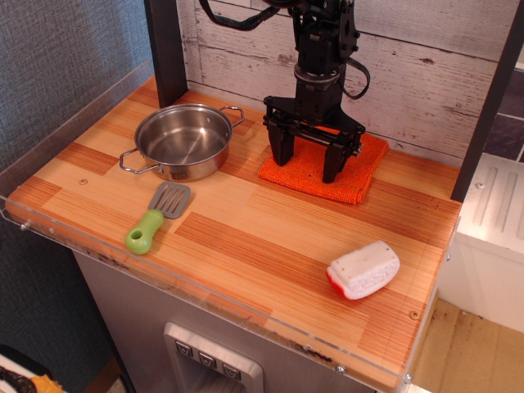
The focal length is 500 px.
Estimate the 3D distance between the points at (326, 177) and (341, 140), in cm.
4.4
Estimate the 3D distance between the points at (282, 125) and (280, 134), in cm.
0.9
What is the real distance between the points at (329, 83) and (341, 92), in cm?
5.0
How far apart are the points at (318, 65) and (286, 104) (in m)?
0.07
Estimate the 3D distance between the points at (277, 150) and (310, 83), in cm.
9.3
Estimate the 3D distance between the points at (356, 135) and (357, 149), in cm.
1.3
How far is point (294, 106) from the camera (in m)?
0.47
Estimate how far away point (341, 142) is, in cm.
45.7
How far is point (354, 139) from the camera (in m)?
0.45
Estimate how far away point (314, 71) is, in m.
0.42
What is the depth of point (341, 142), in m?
0.46
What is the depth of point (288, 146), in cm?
51.1
